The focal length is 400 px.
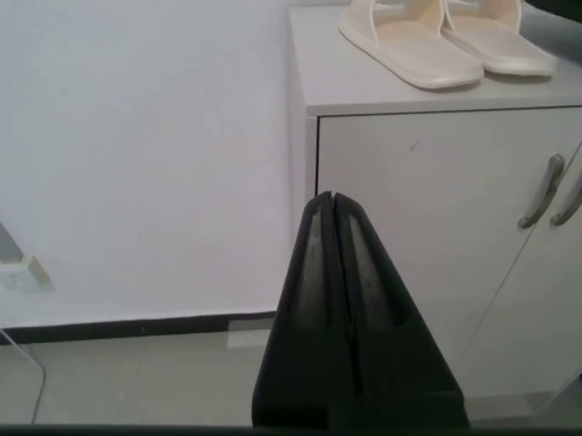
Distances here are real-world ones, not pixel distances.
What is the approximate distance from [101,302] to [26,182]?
0.306 metres

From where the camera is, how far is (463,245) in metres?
0.406

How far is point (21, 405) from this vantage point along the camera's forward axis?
79.8cm

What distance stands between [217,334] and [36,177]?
490mm

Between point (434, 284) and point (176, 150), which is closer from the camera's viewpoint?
point (434, 284)

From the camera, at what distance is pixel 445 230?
1.275ft

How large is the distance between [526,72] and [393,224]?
164mm

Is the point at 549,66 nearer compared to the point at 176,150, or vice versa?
the point at 549,66

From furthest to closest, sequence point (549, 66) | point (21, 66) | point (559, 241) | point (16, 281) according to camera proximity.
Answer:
point (16, 281), point (21, 66), point (559, 241), point (549, 66)

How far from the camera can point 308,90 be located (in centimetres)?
30.2

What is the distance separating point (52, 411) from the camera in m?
0.791

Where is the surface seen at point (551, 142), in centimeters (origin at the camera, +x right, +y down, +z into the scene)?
(21.9, -6.4, 32.8)

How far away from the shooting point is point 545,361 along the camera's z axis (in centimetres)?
61.3

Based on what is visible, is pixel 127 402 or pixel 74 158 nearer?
pixel 74 158

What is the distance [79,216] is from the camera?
2.195 ft

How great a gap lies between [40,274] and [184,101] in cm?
45.8

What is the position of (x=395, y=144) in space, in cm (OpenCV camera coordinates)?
(8.3, -5.8, 31.4)

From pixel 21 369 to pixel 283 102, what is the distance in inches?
31.37

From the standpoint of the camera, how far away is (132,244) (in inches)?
28.32

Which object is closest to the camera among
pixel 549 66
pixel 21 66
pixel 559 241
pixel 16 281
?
pixel 549 66

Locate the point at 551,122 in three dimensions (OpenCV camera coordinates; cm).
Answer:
(21.1, -7.7, 31.6)

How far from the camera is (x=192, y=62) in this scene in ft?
1.714

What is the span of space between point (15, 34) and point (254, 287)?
1.844ft
